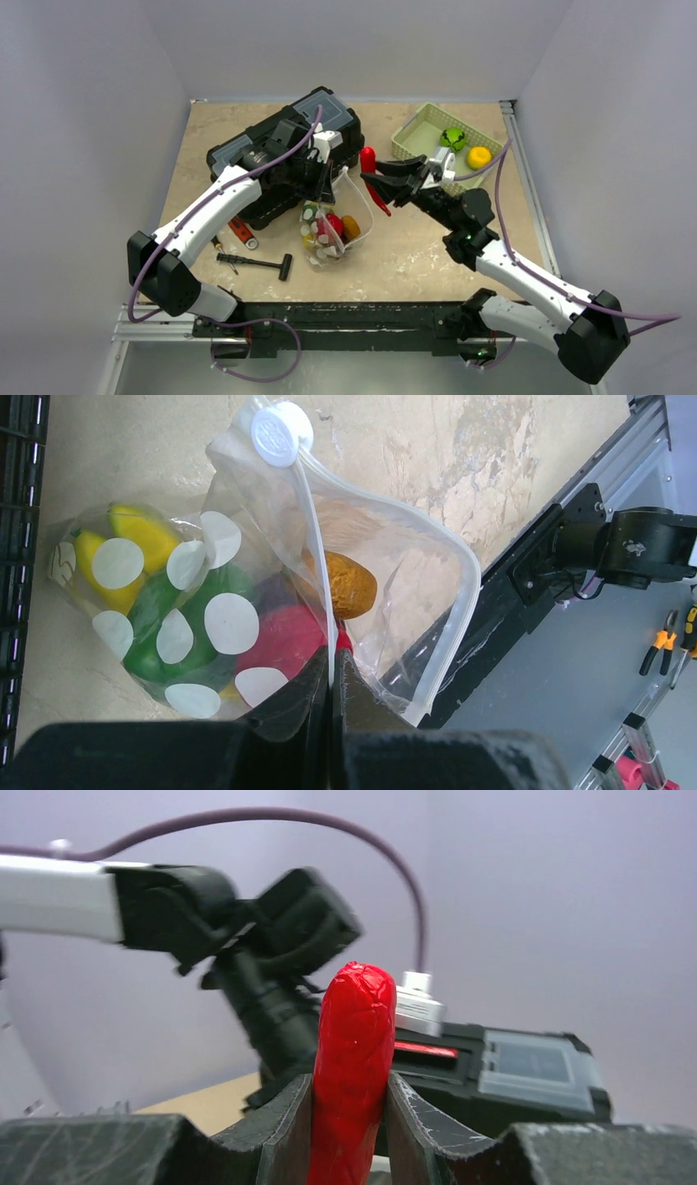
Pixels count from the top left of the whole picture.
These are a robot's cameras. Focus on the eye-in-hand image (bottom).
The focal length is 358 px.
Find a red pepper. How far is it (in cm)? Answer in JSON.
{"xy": [354, 1028], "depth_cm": 12.0}
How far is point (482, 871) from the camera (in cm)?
72.2
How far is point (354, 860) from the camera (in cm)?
77.7
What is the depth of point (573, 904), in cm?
57.7
